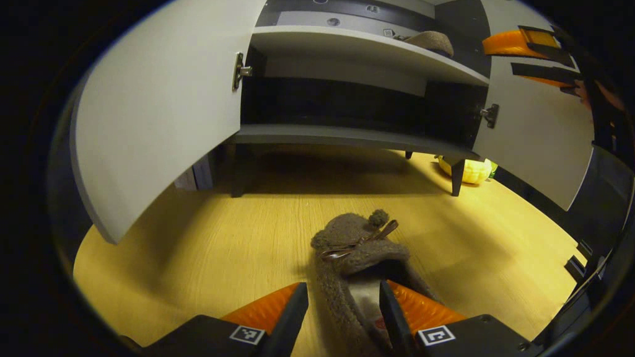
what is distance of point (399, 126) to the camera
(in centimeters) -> The camera sees point (399, 126) at a depth of 46.1 cm.
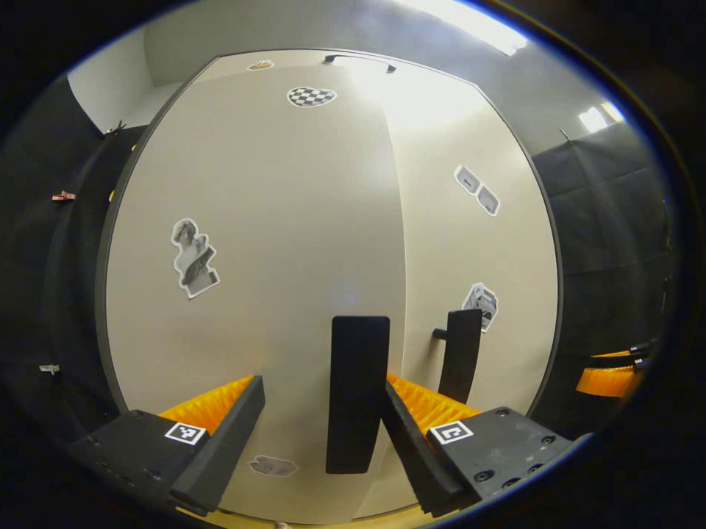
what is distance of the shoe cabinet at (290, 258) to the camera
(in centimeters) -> The camera sees the shoe cabinet at (290, 258) at a depth of 15.0 cm.
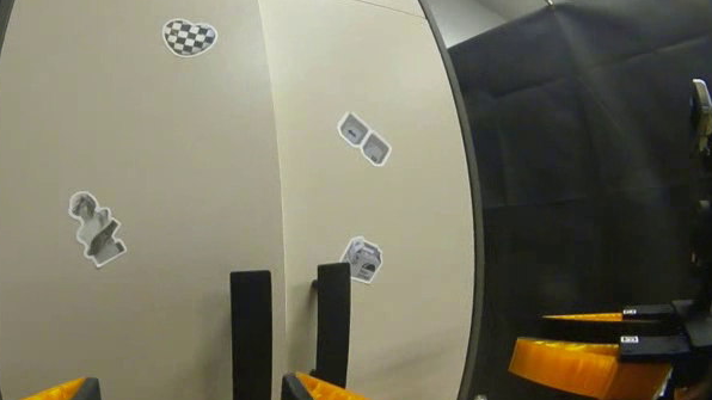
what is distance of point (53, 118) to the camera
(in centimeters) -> The camera sees point (53, 118) at a depth of 22.4 cm.
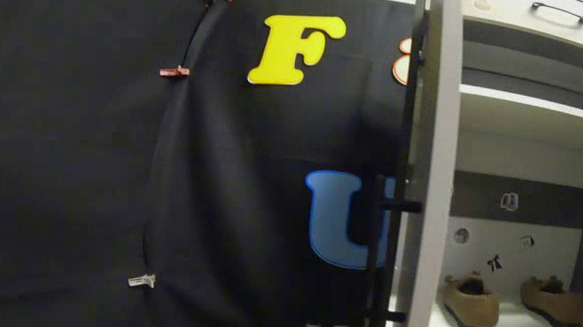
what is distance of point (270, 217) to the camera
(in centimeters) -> The camera sees point (270, 217) at a depth of 90.0 cm.
